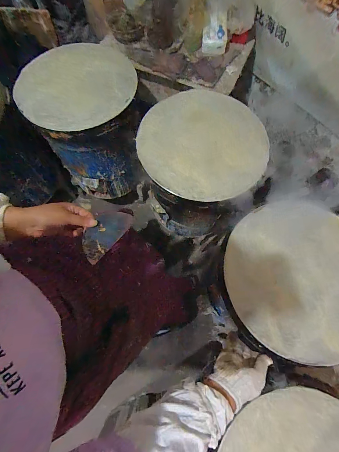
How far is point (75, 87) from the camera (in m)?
0.716
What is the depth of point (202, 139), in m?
0.652
